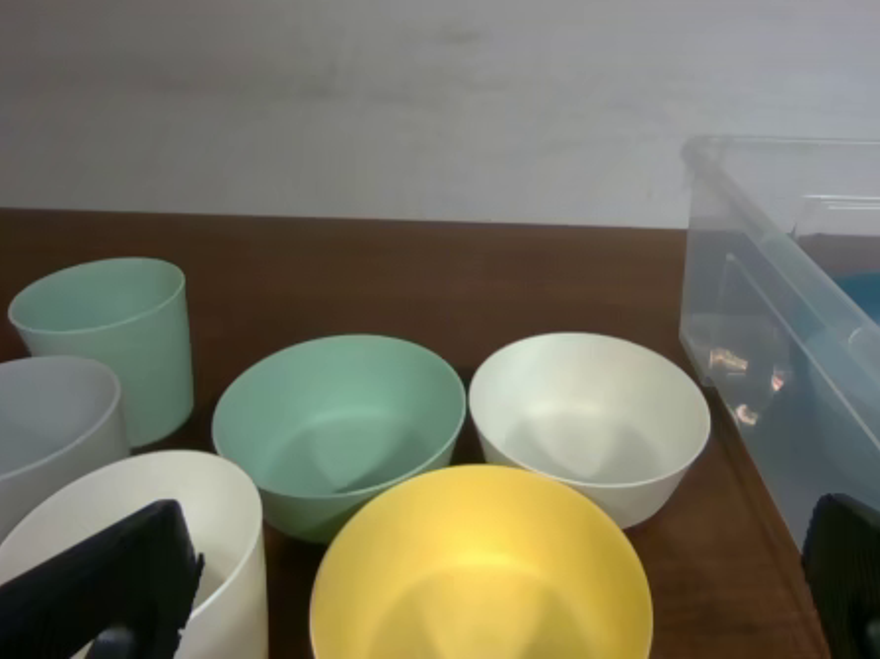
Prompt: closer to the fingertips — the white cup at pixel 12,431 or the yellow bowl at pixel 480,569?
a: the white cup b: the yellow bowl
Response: b

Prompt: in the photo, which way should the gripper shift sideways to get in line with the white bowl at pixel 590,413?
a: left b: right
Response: b

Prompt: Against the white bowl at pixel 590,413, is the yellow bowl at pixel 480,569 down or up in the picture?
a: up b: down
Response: b

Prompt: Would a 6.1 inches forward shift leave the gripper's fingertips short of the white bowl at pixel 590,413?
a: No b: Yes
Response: b

